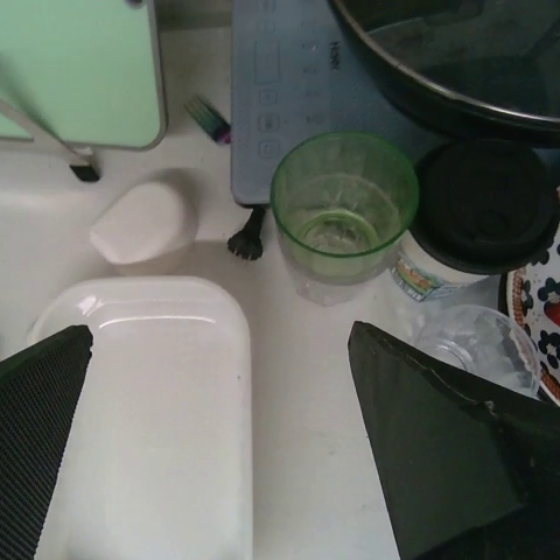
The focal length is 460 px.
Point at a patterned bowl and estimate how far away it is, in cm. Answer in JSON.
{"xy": [557, 277], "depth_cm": 32.2}
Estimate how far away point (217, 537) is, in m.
0.34
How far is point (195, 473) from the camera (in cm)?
35.3
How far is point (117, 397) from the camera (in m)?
0.38
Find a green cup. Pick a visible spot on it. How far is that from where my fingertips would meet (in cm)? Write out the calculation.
Where the fingertips would meet: at (201, 338), depth ~ 14.9 cm
Green cup: at (344, 189), depth ~ 32.1 cm
Ahead = object depth - fingertip depth = 32.1 - 14.9 = 17.2 cm
Right of the fingertips ~ 9.4 cm
Down from the fingertips ~ -8.3 cm
Total distance = sqrt(ahead**2 + right**2 + down**2) = sqrt(17.2**2 + 9.4**2 + (-8.3)**2) = 21.3 cm
